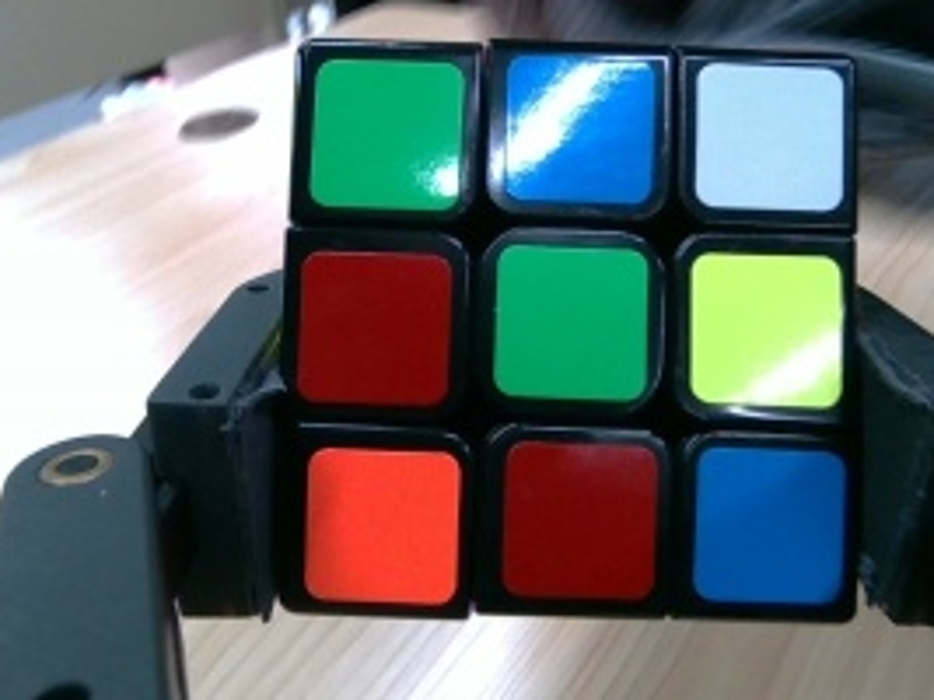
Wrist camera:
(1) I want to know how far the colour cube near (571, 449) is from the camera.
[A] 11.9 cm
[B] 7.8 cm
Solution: B
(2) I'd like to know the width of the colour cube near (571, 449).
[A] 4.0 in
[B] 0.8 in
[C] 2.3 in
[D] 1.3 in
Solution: C
